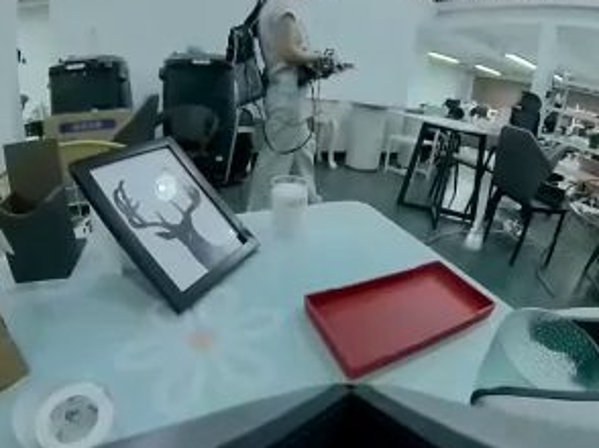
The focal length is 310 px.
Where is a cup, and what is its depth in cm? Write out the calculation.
Pixel: (290, 192)
Edge pixels: (290, 176), (290, 237)
Size in pixels = 237 - 176 = 61 px
True size: about 9.0 cm
Distance from the camera = focal length * true size / size in pixels = 310 * 9.0 / 61 = 45.7 cm
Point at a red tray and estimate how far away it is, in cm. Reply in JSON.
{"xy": [375, 322], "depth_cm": 31.1}
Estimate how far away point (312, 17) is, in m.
2.661
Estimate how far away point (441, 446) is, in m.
0.065
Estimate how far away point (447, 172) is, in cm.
237.2
